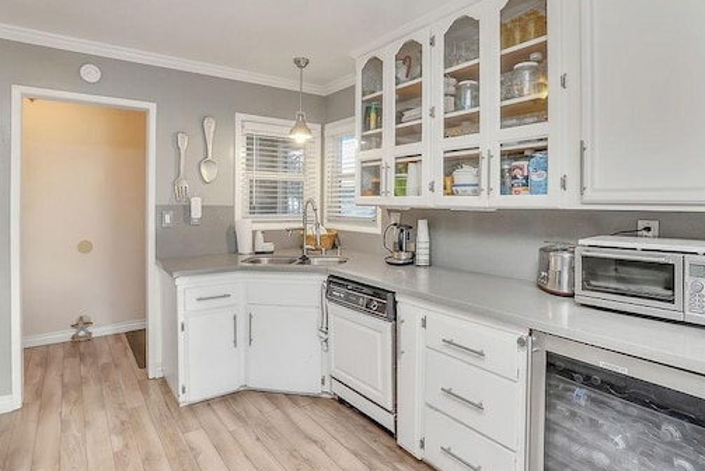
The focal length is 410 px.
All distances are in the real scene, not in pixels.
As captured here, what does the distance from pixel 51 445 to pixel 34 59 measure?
2.31 m

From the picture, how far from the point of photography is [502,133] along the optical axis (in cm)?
199

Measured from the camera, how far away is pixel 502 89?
6.62 ft

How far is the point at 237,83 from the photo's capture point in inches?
131

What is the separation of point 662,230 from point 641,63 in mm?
697

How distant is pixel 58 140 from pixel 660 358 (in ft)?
14.8

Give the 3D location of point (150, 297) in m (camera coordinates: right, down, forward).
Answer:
(-1.50, 0.46, 3.06)

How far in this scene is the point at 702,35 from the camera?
53.9 inches

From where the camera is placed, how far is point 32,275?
368 centimetres

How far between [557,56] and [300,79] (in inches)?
79.9

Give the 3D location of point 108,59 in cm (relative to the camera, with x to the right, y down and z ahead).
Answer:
(-171, -123, 280)

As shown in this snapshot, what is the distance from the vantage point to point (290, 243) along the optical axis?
3731 mm

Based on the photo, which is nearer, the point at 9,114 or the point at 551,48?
the point at 551,48

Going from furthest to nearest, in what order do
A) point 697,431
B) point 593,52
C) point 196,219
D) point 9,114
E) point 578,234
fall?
point 196,219, point 9,114, point 578,234, point 593,52, point 697,431

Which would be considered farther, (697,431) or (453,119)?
(453,119)

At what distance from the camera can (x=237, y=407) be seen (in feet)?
8.76

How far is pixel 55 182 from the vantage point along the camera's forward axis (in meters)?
3.70

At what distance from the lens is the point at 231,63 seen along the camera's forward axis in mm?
3131

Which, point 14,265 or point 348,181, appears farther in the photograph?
point 348,181

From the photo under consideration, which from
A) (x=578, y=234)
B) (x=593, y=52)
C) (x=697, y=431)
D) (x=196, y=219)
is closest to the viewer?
(x=697, y=431)

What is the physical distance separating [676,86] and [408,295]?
4.48 ft

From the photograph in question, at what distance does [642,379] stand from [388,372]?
1.24 m

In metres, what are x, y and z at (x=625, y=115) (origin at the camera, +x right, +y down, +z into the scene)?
(1.04, -0.46, 1.57)
